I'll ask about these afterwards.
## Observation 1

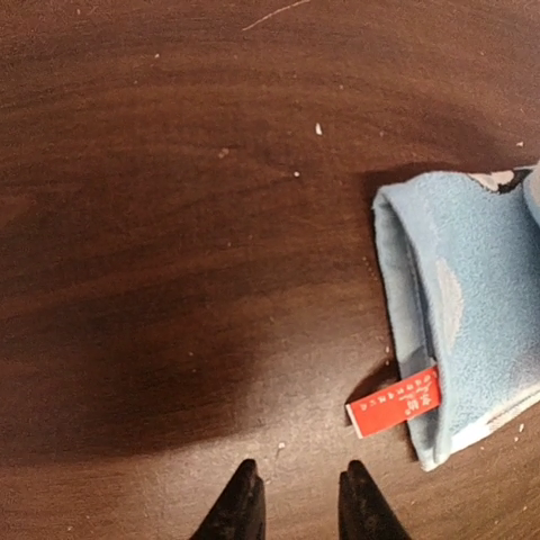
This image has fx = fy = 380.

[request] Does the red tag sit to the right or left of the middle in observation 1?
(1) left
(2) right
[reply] (2)
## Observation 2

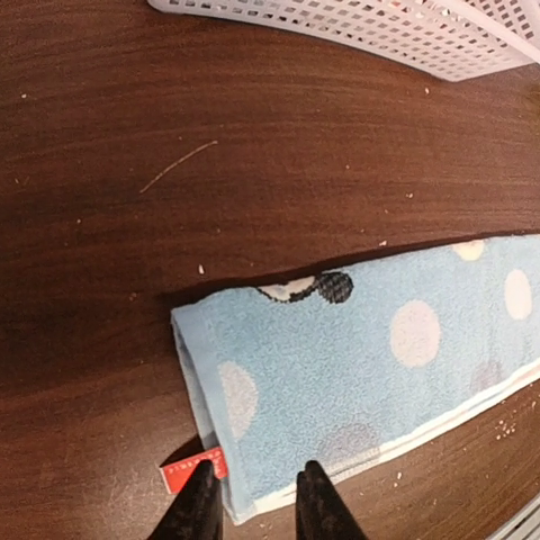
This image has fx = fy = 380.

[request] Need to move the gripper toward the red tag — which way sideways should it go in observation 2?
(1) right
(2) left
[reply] (2)
